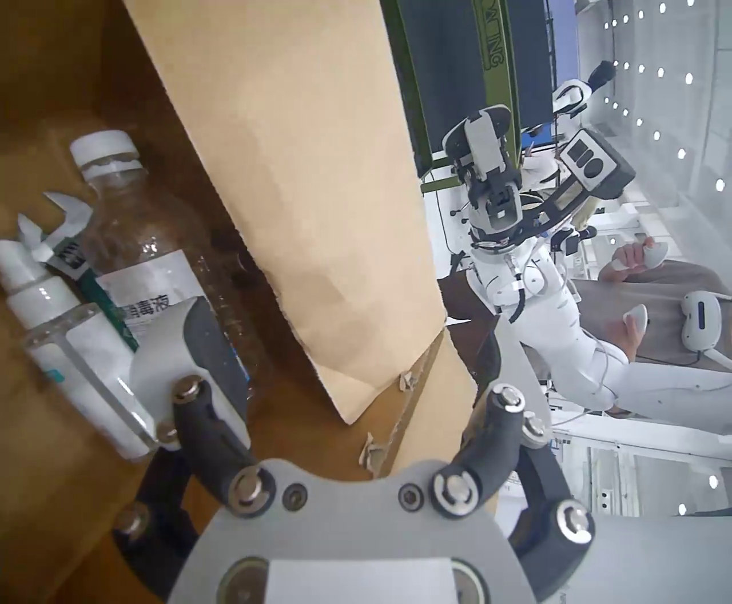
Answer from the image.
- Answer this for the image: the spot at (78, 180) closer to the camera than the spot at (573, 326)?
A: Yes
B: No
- A: Yes
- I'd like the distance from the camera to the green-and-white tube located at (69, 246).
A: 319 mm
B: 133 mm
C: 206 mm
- B: 133 mm
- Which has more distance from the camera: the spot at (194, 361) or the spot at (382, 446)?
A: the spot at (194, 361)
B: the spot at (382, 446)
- B: the spot at (382, 446)
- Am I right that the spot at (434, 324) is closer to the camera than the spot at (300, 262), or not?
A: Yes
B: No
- B: No
